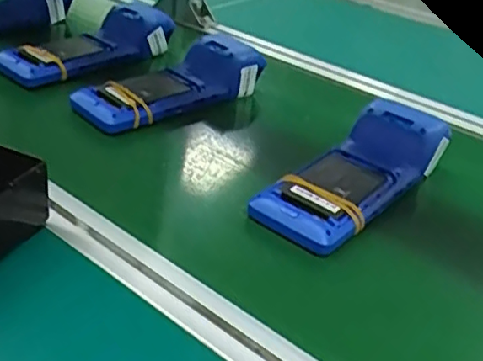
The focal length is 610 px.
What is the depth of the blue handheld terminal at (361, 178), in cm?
54.3
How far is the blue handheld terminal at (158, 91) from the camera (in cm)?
68.2
